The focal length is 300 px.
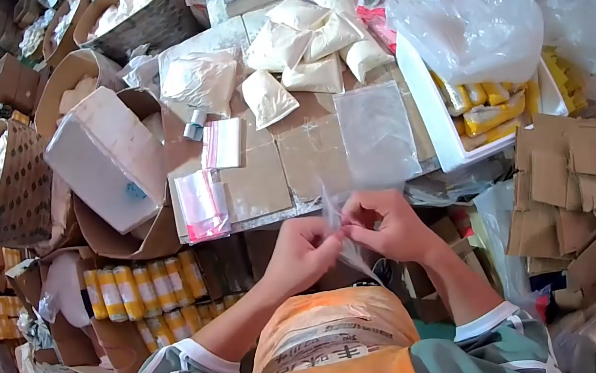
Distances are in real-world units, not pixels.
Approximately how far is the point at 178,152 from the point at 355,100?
674 millimetres

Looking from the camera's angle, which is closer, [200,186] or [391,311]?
[391,311]

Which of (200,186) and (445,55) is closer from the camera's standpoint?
(445,55)

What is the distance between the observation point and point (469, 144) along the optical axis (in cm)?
75.5

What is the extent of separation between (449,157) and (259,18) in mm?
904

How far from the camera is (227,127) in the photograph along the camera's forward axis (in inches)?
40.37

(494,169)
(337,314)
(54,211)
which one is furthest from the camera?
(54,211)

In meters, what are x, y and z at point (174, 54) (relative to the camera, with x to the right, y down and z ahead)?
(-0.551, -0.567, 1.158)

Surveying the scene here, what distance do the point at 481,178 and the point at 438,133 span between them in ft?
0.92

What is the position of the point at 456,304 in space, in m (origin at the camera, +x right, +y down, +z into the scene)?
(0.225, 0.178, 0.367)

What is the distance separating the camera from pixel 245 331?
347 mm

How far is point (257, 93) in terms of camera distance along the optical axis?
3.225 ft

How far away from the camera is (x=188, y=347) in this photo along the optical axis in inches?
14.16

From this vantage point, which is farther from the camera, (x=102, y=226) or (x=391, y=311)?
(x=102, y=226)

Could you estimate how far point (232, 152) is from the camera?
1016 mm

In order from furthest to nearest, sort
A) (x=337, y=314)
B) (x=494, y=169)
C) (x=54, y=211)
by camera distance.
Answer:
(x=54, y=211) > (x=494, y=169) > (x=337, y=314)

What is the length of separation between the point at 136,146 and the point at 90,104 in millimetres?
272

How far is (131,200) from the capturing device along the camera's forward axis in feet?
4.30

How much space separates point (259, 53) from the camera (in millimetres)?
989

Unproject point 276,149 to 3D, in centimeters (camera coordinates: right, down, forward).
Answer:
(-7.4, -12.6, 101.2)

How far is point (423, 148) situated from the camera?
89.6 cm

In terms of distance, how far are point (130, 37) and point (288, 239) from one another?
70.23 inches

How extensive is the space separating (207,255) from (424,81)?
4.391 feet
